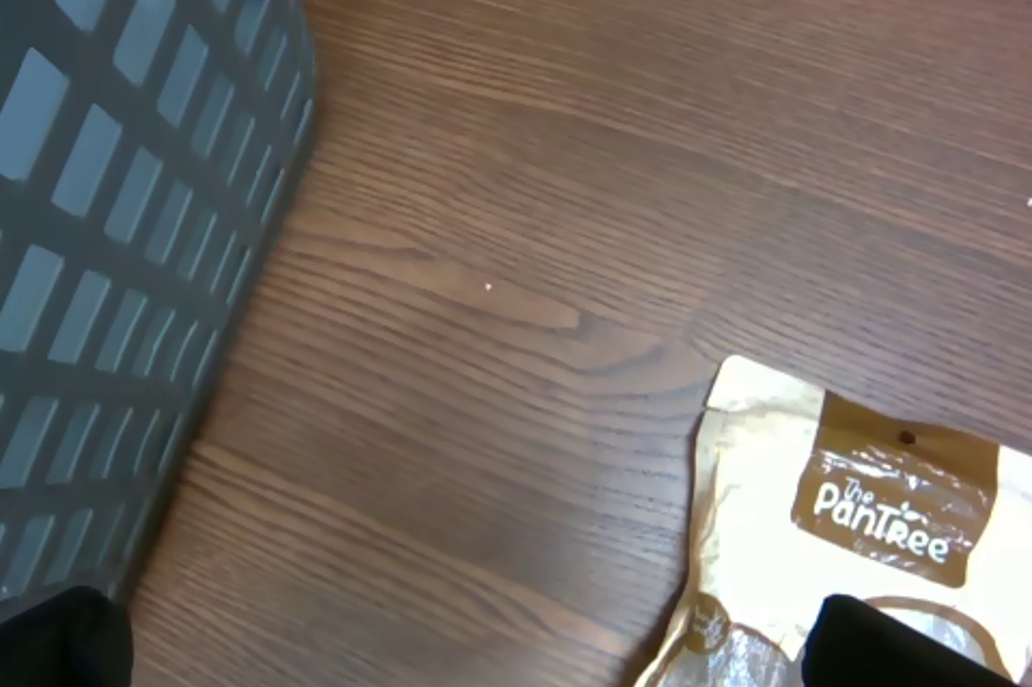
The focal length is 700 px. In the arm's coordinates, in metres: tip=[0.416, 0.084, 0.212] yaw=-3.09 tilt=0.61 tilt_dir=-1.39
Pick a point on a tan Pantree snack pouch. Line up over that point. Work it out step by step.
Tan Pantree snack pouch: at (867, 505)
Where the gripper would land: (493, 532)
Offset right in the picture: about 0.149 m
Offset up in the picture: about 0.014 m
Picture right, in the arm's axes = (cos(yaw), sin(yaw)) = (cos(-3.09), sin(-3.09)) = (-0.999, -0.052)
Picture up, in the arm's axes = (-sin(yaw), cos(yaw)) = (0.052, -0.999)
Move = offset right * picture right + offset up * picture up = 0.149 * (-0.999, -0.052) + 0.014 * (0.052, -0.999) = (-0.148, -0.022) m
New position = tip + move = (0.416, 0.084) + (-0.148, -0.022) = (0.268, 0.062) m
Distance to move = sqrt((-0.148)^2 + (-0.022)^2) = 0.150 m
Lined up already (within 0.02 m)? 0.150 >= 0.02, so no
